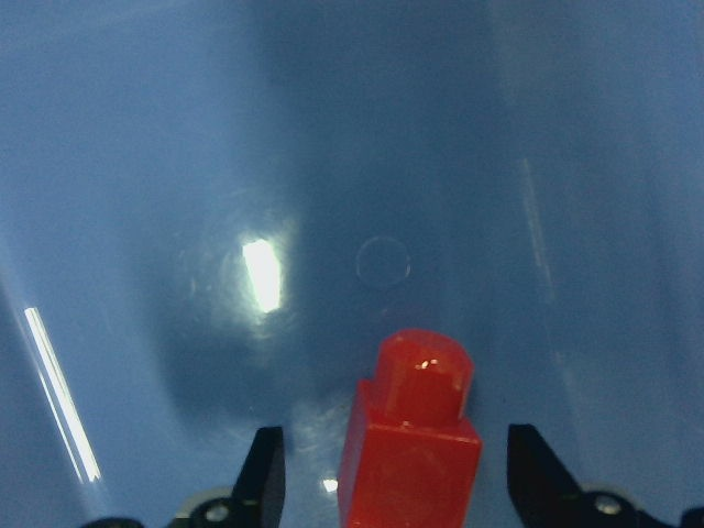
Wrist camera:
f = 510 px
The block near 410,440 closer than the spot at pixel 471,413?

Yes

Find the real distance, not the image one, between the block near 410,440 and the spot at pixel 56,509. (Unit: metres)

0.108m

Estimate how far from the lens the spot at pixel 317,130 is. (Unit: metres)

0.148m

